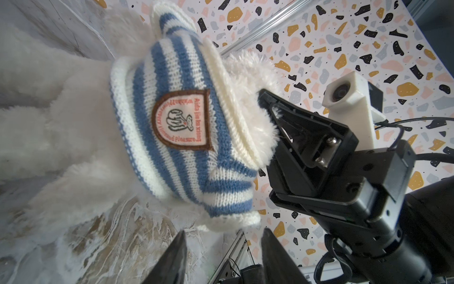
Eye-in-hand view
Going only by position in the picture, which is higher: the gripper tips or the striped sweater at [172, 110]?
The striped sweater at [172, 110].
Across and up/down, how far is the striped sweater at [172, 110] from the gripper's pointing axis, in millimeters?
Left by 27mm and up by 66mm.
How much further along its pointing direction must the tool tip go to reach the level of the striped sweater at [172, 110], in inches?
1.0in.
